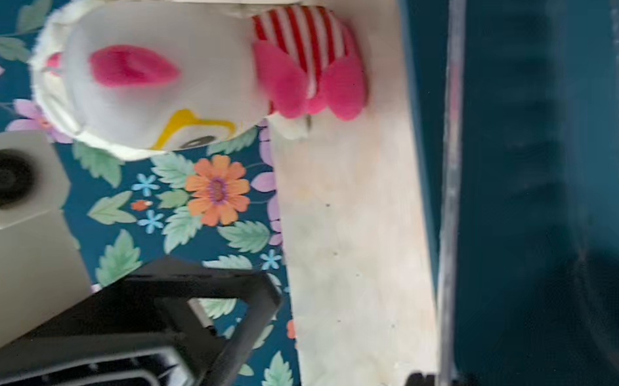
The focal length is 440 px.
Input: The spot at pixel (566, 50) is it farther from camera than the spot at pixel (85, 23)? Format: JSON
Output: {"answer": false}
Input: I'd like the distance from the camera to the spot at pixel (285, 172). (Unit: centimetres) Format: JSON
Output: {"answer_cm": 64.8}
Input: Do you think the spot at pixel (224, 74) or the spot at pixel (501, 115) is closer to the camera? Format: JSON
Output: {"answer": "spot at pixel (501, 115)"}
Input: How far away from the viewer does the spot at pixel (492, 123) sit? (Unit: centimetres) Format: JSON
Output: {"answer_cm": 15.0}
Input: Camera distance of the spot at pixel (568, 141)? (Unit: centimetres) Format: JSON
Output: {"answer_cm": 15.6}
